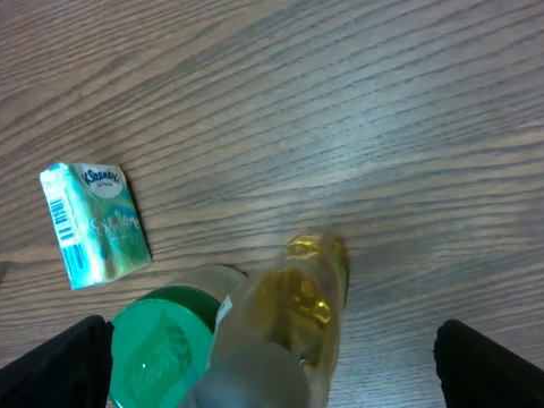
1. Verify: the point at (x=392, y=40) has smaller depth from the camera than the point at (x=61, y=32). (yes/no)
Yes
2. Can you tell how far the point at (x=410, y=249) is from the camera?
Around 22.8cm
3. what's the real distance the point at (x=408, y=330) to the point at (x=244, y=190)
Around 13.9cm
4. If I drew a straight line from the point at (x=468, y=240) to the point at (x=349, y=93), how long would it be?
Around 11.8cm
